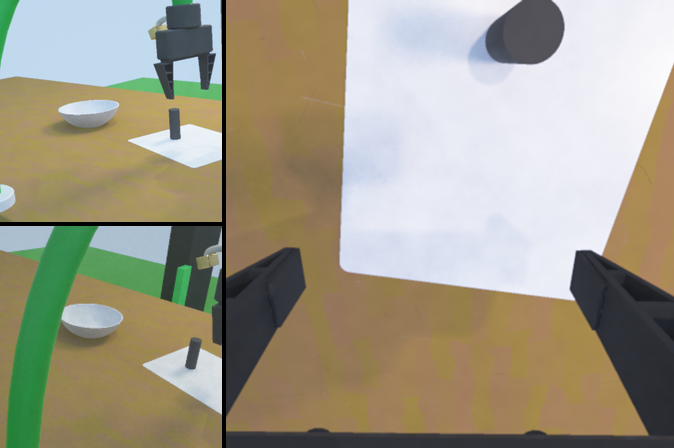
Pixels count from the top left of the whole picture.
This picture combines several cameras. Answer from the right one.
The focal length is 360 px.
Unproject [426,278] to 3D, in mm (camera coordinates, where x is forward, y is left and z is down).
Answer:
(294, 19, 44)

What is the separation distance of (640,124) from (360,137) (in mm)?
189

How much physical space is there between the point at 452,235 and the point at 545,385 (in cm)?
18.3

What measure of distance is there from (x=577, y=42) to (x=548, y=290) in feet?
0.601

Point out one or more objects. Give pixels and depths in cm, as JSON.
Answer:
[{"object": "cylinder", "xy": [527, 33], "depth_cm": 15.7}]

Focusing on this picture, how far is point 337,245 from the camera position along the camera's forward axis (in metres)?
0.281

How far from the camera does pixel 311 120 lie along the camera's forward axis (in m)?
0.242

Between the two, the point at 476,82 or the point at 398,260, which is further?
the point at 398,260

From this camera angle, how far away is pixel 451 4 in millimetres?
216

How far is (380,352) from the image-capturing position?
327 millimetres

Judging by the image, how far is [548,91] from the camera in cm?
23.7

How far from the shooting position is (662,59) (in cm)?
23.1

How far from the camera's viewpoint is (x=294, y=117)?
24.1 centimetres

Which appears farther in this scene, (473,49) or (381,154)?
(381,154)

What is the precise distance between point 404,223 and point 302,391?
0.206 m

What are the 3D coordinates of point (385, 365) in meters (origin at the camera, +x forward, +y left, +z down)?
(0.334, 0.059, 0.131)

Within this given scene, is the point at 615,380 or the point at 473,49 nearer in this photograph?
the point at 473,49

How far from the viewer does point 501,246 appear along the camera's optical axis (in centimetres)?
28.3
